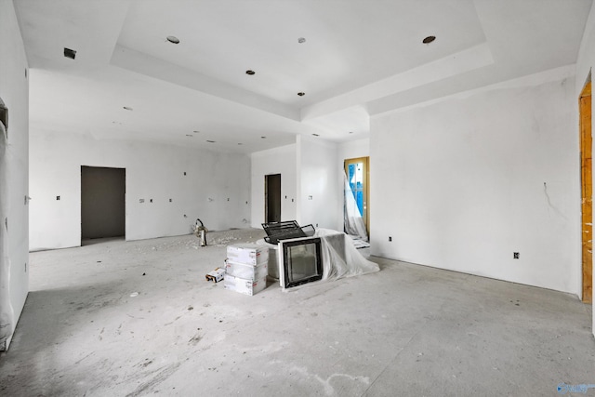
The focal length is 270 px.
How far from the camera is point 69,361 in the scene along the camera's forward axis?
75.4 inches

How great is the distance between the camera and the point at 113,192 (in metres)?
7.83

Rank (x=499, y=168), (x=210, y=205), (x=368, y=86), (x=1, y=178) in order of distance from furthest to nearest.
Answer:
(x=210, y=205)
(x=368, y=86)
(x=499, y=168)
(x=1, y=178)

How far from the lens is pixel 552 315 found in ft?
8.67

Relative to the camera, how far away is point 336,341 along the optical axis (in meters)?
2.16

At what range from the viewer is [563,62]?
321cm

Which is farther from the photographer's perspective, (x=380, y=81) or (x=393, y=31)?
(x=380, y=81)

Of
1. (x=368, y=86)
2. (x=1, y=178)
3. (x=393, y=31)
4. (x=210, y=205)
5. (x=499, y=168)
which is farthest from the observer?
(x=210, y=205)

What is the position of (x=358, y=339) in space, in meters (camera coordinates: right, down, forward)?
(0.50, 1.16, 2.19)

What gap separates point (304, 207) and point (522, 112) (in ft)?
14.7

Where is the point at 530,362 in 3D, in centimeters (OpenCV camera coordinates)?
(168, 118, 191)

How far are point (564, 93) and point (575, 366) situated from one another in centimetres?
318

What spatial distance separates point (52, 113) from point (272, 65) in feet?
14.5

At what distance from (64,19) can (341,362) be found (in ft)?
12.4

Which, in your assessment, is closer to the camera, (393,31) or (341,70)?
(393,31)

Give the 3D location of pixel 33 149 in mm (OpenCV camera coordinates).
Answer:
(-5789, -1082, 5828)

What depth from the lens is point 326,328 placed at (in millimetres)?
2365

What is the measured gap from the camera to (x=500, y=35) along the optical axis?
2.71 m

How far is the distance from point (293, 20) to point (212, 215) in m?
6.99

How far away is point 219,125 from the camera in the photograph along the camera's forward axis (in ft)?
19.3

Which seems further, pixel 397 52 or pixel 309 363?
pixel 397 52

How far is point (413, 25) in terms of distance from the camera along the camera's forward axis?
9.64 feet

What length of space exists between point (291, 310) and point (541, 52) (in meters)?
3.98
